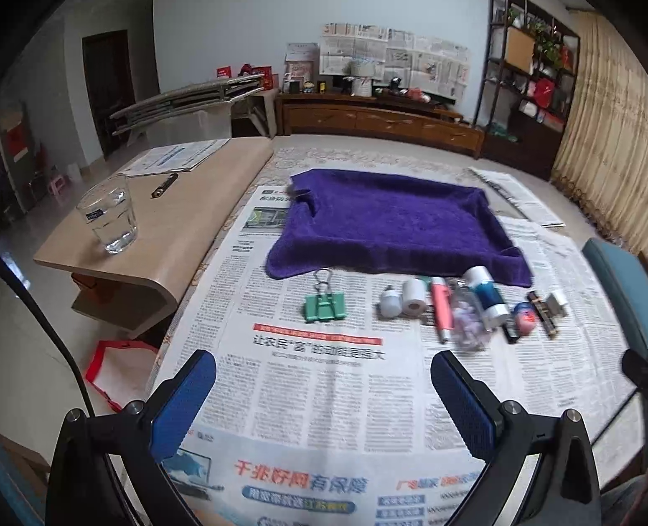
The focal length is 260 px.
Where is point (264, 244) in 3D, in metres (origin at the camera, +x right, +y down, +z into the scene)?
(-0.083, -0.026, 0.352)

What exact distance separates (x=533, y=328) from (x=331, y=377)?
263 mm

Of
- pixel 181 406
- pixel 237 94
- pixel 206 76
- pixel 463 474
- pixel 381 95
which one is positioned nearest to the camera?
pixel 181 406

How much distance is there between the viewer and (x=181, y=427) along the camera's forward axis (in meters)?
0.066

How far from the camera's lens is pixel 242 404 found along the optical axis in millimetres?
198

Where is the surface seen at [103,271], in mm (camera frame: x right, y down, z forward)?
(-292, 5, 248)

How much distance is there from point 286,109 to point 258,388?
2200 mm

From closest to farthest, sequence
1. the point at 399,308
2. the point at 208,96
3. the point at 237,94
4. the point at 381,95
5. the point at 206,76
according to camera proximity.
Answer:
the point at 399,308
the point at 208,96
the point at 237,94
the point at 381,95
the point at 206,76

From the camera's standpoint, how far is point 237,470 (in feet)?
0.502

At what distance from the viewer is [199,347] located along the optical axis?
0.775 feet

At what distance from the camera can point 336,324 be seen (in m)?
0.263

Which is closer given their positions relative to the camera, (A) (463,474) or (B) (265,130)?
(A) (463,474)

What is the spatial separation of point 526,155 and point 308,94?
2.188m

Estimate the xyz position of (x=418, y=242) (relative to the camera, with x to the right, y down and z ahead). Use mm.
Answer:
(137, -31, 357)

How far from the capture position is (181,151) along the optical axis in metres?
0.539

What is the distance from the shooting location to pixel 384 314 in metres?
0.267

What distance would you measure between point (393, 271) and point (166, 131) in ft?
5.274

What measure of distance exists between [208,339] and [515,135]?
2987 millimetres

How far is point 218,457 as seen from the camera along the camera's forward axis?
0.159 m

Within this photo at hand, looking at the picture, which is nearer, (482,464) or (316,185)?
(482,464)

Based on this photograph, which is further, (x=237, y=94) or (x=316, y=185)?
(x=237, y=94)

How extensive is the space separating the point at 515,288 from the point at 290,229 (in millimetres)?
336

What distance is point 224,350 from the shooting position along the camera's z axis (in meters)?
0.237
